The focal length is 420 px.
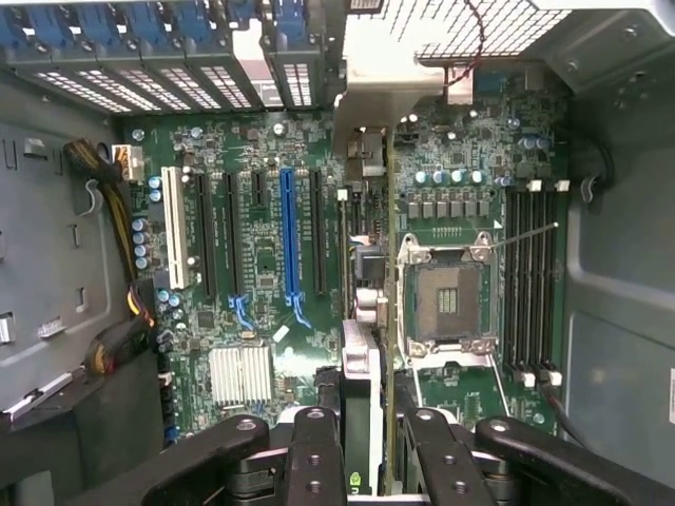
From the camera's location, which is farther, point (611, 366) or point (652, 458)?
point (611, 366)

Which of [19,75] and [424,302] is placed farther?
[424,302]

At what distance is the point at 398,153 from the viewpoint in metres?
0.302

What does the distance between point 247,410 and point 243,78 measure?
0.237 metres

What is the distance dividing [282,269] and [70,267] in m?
0.134

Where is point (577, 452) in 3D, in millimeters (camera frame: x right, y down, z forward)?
(52, 42, 89)

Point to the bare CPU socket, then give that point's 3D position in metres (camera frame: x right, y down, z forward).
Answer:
(448, 299), at (0.085, 0.031, 0.315)

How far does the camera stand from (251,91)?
248 mm

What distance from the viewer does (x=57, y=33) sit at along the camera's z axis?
0.175m

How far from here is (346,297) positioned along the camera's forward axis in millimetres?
307

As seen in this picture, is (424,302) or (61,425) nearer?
(61,425)

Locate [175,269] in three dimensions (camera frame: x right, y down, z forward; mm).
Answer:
(-115, 8, 296)

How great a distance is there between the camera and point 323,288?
1.009ft

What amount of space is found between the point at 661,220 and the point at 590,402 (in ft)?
0.467

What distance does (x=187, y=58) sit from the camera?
0.189m

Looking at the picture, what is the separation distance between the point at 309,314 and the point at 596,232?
8.26 inches

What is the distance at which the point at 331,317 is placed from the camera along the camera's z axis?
0.314 meters

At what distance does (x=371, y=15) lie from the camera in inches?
6.86

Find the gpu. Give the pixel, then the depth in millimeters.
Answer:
(363, 369), 127 millimeters
